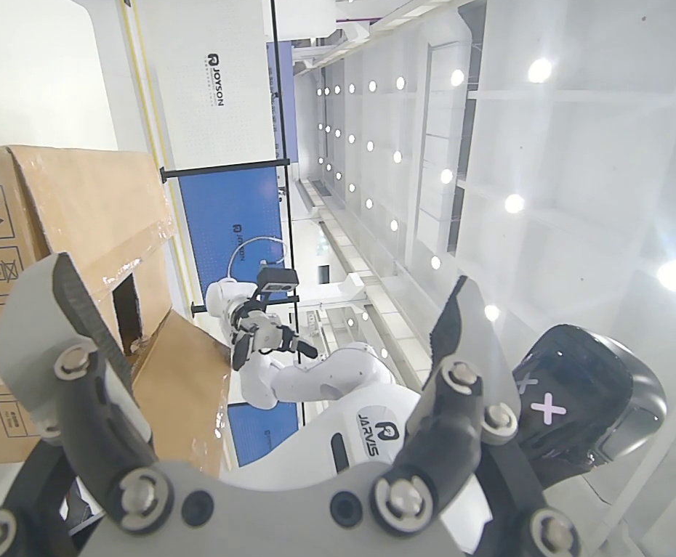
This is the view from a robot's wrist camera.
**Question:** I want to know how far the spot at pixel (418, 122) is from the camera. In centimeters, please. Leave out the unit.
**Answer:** 577.5

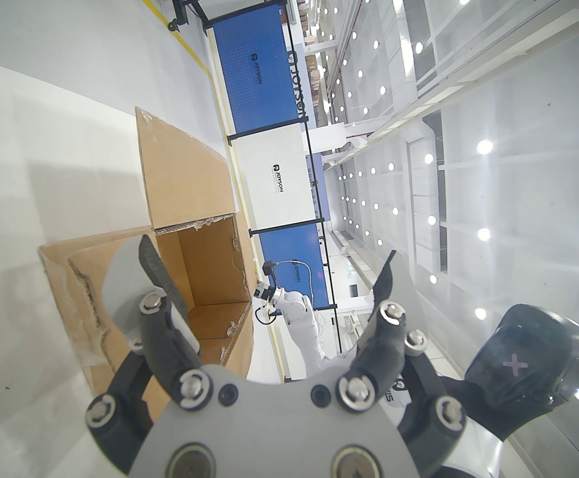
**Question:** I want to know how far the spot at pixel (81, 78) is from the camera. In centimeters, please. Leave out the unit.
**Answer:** 95.8

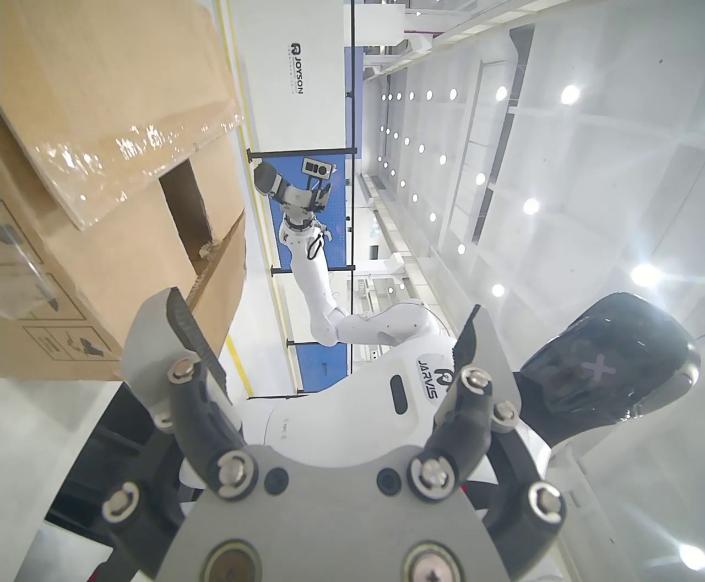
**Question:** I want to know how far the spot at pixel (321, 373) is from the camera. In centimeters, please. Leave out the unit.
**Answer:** 429.4

